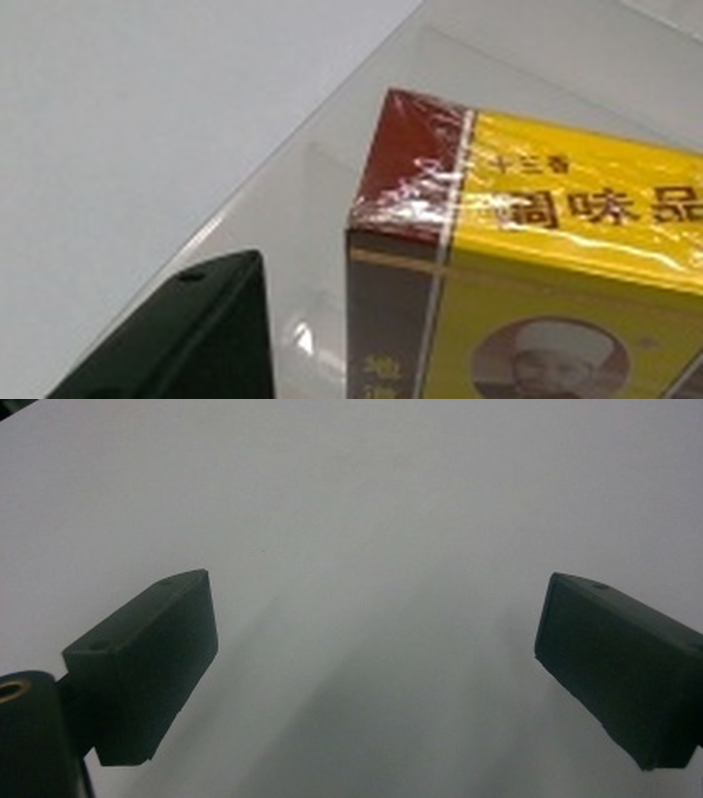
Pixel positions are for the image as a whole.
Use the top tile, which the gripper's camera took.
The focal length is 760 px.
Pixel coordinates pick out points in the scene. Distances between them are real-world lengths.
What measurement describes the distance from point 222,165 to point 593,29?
127 mm

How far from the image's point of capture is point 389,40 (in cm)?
20.6

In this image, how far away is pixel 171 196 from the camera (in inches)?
9.86

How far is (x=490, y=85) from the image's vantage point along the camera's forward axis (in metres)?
0.208

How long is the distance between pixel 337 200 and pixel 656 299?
0.377ft

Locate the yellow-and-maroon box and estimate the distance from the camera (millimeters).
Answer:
(572, 334), 103 millimeters

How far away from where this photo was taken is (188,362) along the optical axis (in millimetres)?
73

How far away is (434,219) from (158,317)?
0.112 ft

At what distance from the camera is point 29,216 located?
243 millimetres

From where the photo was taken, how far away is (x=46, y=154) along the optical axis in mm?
258

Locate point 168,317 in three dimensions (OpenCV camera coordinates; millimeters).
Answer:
(-18, 12, 80)

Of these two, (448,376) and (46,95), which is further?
(46,95)

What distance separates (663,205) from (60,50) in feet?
0.791

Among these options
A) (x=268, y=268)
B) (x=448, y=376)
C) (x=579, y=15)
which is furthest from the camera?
(x=579, y=15)

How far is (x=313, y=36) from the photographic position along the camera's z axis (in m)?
0.300

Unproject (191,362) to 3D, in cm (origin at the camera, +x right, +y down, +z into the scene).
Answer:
(-1.5, 1.6, 7.4)

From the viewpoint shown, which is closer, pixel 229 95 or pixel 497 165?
pixel 497 165

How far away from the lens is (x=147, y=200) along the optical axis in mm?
249
